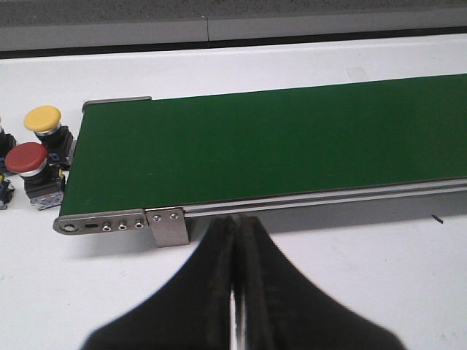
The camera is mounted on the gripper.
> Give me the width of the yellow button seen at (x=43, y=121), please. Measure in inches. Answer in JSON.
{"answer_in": 1.5}
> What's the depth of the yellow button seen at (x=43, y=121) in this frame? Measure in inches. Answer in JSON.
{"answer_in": 15.4}
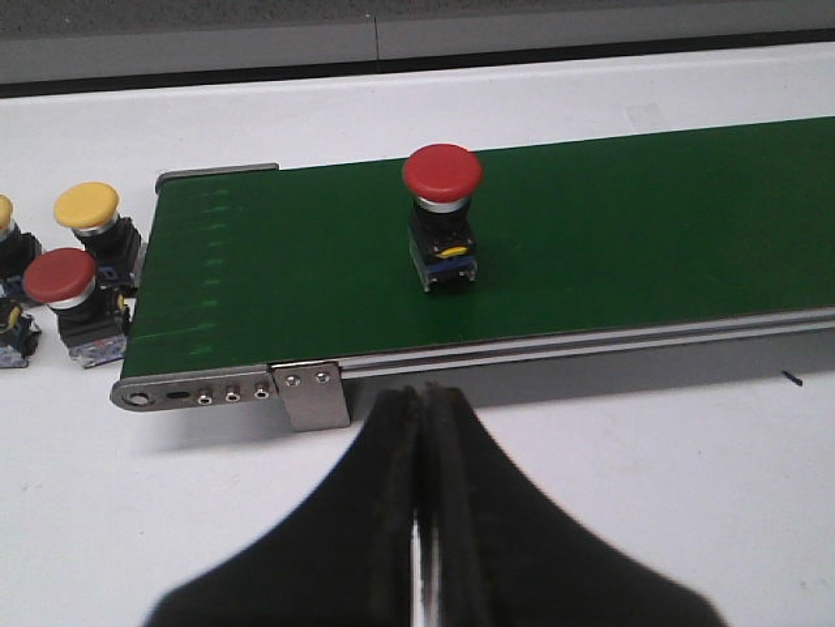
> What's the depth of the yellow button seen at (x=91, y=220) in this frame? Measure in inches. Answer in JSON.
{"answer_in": 15.3}
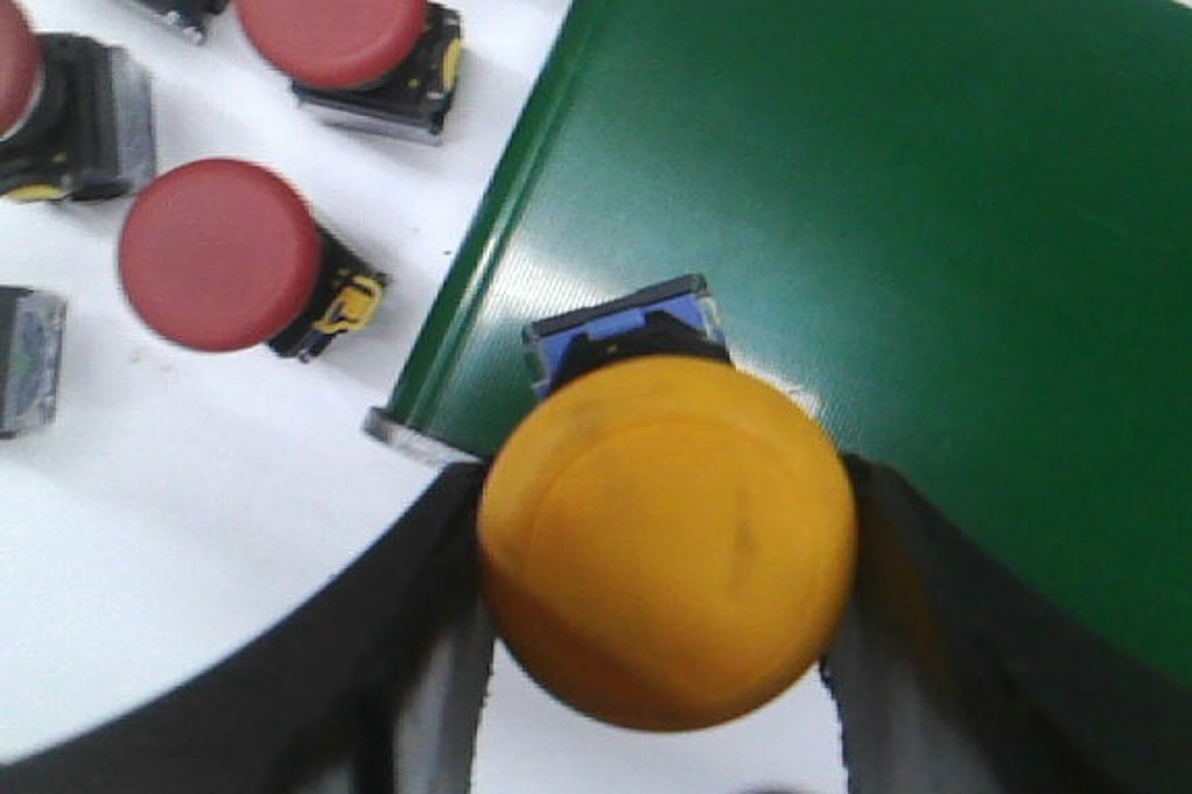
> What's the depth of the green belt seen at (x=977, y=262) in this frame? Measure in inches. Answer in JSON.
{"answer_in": 8.7}
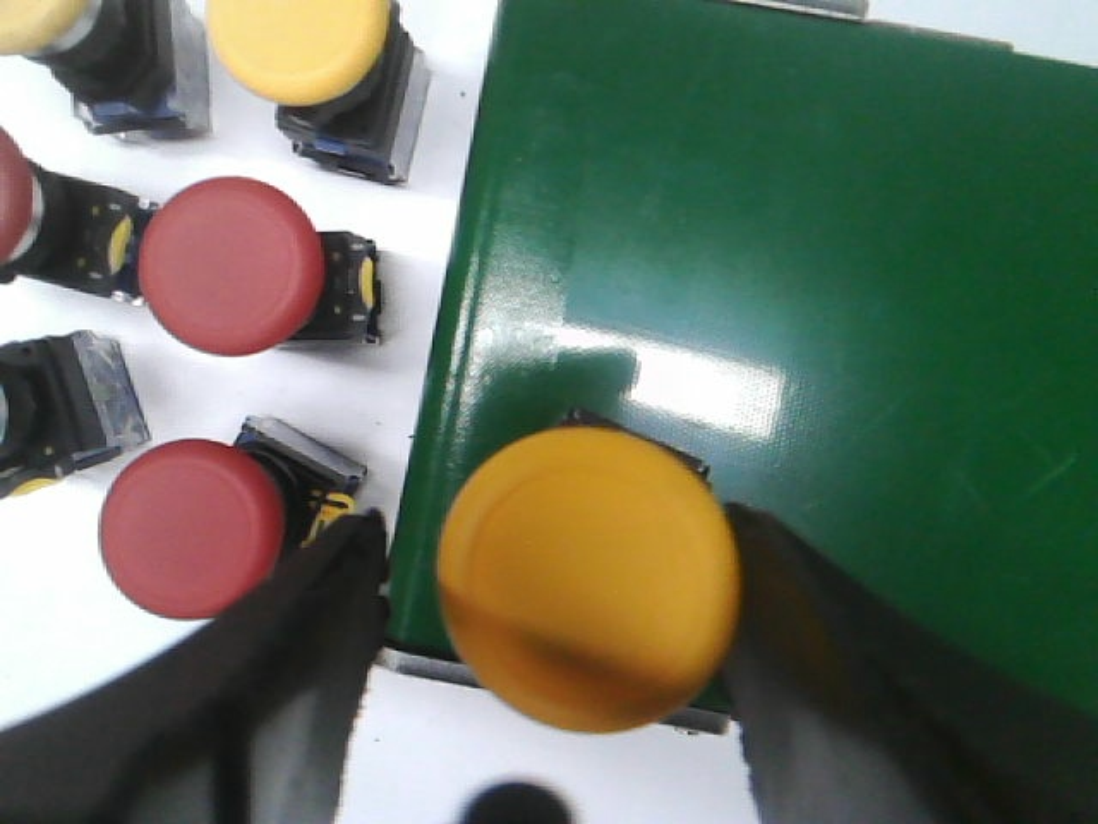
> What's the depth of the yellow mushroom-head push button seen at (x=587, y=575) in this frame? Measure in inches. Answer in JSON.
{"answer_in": 4.1}
